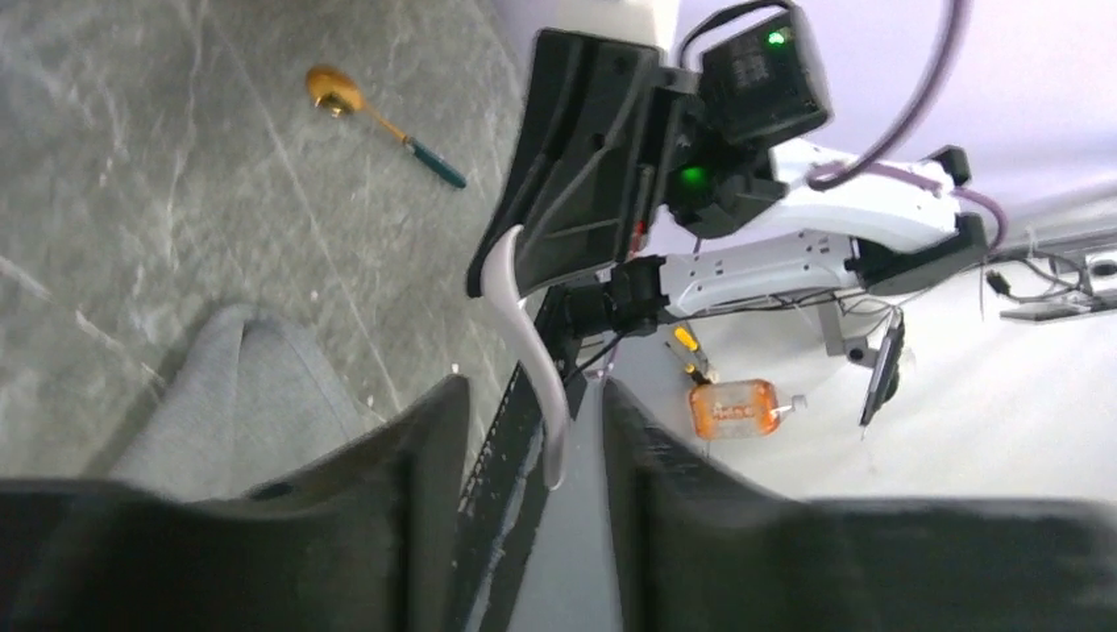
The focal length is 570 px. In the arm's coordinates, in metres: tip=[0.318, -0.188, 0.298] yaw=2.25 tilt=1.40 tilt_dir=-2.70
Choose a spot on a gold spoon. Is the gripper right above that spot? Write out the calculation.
Gold spoon: pixel (335, 92)
Going straight down, the gripper lands at: (122, 459)
Offset right in the image ≈ 0.076 m
Offset up in the image ≈ 0.310 m
Image right, in the arm's axes = (cos(yaw), sin(yaw)) = (cos(2.25), sin(2.25)) = (-0.628, 0.778)
Image up, in the arm's axes = (-sin(yaw), cos(yaw)) = (-0.778, -0.628)
Move = offset right × image right + offset up × image up = 0.076 × (-0.628, 0.778) + 0.310 × (-0.778, -0.628) = (-0.289, -0.136) m
New position = tip + move = (0.318, -0.188) + (-0.289, -0.136) = (0.029, -0.324) m
Length of the move = √((-0.289)² + (-0.136)²) = 0.319 m
Lined up (within 0.02 m)? 0.319 ≥ 0.02, so no
